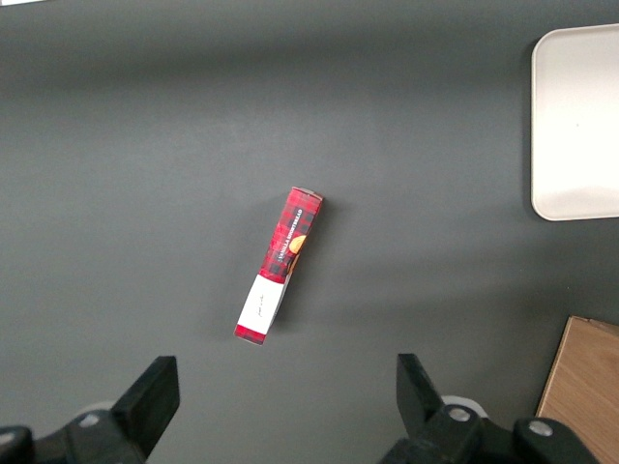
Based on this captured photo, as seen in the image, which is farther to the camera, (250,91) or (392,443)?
(392,443)

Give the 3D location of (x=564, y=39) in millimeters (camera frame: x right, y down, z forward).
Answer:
(342, -269, 506)

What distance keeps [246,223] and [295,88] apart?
0.673ft

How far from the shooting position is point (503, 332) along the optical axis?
0.561 m

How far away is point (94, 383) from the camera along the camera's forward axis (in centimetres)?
59.4

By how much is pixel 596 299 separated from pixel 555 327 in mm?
72

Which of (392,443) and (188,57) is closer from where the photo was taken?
(188,57)

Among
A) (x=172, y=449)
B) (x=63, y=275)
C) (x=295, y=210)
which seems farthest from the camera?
(x=172, y=449)

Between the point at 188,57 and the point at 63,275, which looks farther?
the point at 63,275

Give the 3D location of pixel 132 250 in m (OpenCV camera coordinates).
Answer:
(-0.270, 0.021, 0.563)

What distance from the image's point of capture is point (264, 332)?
1.653 feet

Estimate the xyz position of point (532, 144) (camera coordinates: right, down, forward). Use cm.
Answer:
(31.1, -13.1, 52.7)

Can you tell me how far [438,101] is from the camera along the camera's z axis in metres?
0.522

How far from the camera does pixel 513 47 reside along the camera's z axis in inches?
20.09

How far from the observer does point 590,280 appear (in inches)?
21.72

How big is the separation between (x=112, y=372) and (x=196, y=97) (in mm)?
445

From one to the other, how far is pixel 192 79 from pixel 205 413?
0.509m

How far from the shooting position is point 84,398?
61.5 centimetres

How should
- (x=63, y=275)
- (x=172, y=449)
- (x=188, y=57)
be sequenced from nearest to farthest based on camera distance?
(x=188, y=57) < (x=63, y=275) < (x=172, y=449)

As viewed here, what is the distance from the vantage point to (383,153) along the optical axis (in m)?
0.533

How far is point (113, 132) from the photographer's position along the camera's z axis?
0.542m

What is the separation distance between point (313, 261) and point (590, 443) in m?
0.446

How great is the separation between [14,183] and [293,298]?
1.476 ft
